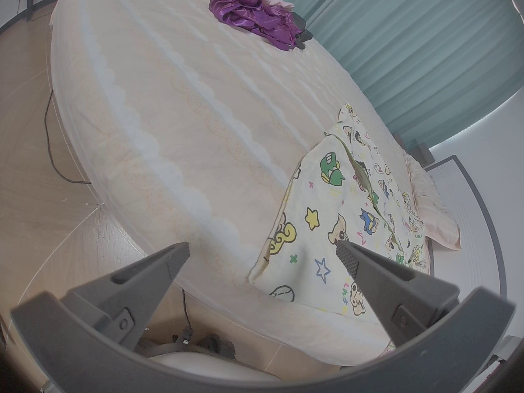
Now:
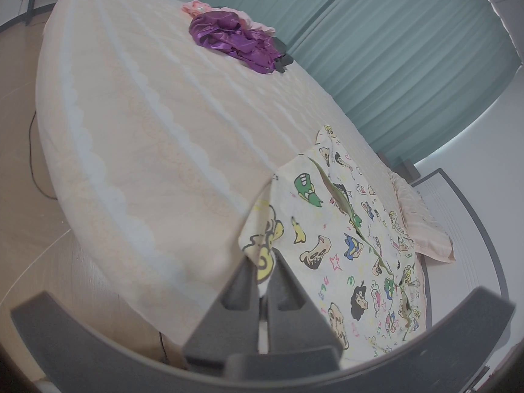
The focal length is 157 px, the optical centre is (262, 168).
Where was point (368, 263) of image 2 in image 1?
[382, 238]
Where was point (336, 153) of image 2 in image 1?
[356, 132]
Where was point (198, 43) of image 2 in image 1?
[221, 20]
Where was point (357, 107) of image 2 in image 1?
[372, 86]
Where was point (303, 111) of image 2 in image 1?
[324, 89]
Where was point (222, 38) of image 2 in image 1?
[244, 15]
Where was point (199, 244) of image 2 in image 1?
[252, 210]
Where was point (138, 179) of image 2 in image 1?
[192, 153]
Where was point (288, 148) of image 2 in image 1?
[315, 125]
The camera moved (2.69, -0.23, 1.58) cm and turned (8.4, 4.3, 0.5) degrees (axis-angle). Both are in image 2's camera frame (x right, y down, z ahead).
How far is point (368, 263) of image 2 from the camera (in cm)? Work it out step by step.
Same point in image 1: (382, 238)
Lens distortion: too large to triangulate
Depth ≈ 19.0 cm
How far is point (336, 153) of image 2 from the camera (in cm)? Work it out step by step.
Same point in image 1: (356, 132)
Lens distortion: too large to triangulate
Depth ≈ 35.9 cm
